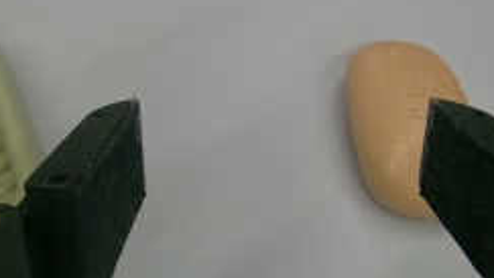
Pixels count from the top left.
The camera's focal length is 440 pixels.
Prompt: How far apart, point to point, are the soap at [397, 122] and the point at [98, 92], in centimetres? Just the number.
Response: 13.9

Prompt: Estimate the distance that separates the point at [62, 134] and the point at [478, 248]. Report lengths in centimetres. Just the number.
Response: 17.1

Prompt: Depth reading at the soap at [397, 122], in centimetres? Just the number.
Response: 19.0

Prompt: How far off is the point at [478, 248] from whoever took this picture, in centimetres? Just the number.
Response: 8.4

